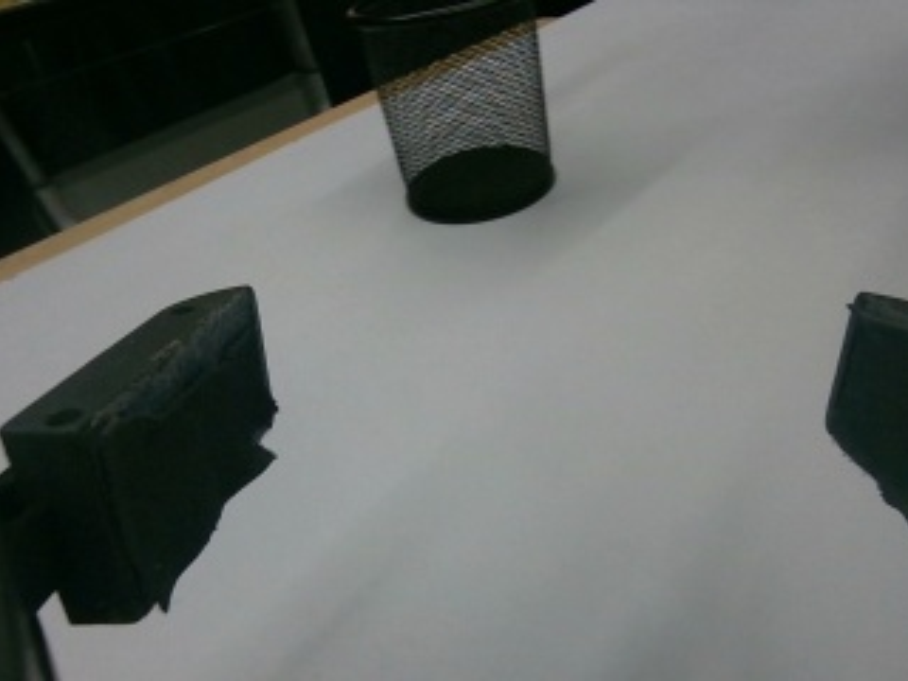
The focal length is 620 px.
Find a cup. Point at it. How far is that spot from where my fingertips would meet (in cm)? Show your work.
Where the fingertips would meet: pixel (561, 375), depth ≈ 11.2 cm
Cup: pixel (449, 49), depth ≈ 26.5 cm
Forward = object depth - fingertip depth = 26.5 - 11.2 = 15.3 cm
Right of the fingertips ≈ -3.3 cm
Down from the fingertips ≈ -13.2 cm
Straight-line distance = √(forward² + right² + down²) = √(15.3² + (-3.3)² + (-13.2)²) = 20.5 cm
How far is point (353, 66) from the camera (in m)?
1.802
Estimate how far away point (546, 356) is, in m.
0.225
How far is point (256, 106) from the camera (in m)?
1.710
